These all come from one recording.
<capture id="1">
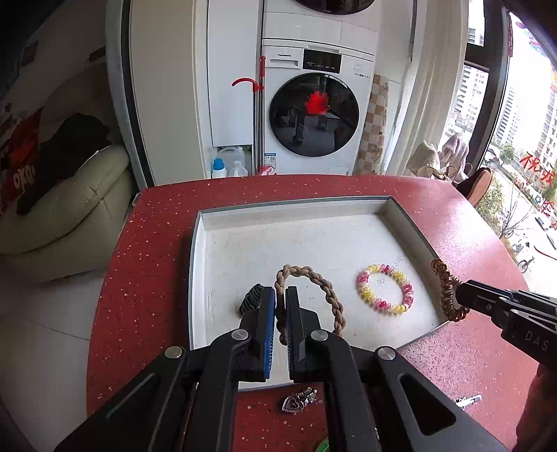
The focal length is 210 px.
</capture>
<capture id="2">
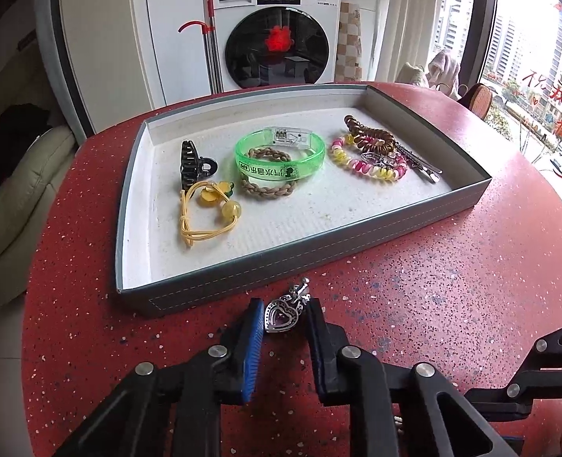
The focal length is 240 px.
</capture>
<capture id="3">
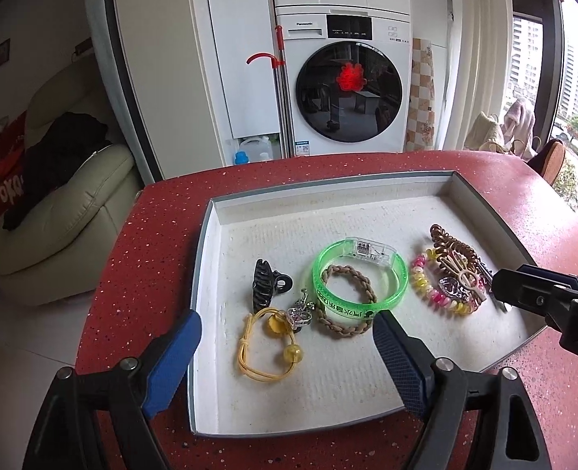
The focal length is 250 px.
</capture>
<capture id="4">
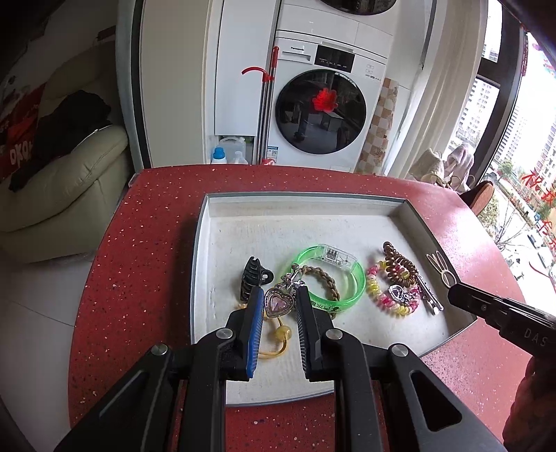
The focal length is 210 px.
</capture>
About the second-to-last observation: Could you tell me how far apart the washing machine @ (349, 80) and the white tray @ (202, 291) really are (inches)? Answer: 43
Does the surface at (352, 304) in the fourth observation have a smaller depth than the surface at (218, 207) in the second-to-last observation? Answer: Yes
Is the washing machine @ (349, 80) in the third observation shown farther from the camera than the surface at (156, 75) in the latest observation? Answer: Yes
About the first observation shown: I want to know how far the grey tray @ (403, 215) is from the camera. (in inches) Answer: 11
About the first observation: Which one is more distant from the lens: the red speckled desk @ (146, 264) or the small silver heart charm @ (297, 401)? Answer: red speckled desk
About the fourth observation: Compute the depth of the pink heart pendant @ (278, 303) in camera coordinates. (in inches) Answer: 5
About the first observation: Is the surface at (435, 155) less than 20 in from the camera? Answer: No
